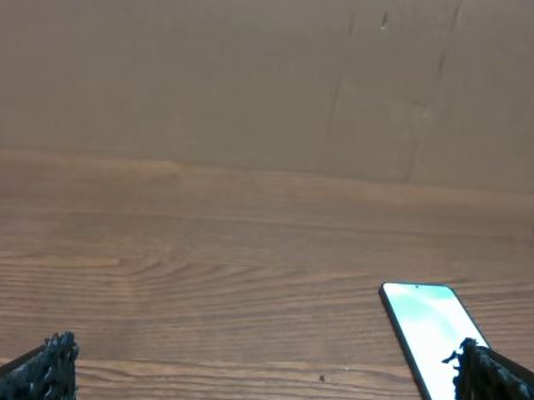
how much left or right till im lined up with the phone
Answer:
Right 14.3 cm
How far is it, along the gripper's heading, from the fingertips to the phone?
Answer:
22.2 cm
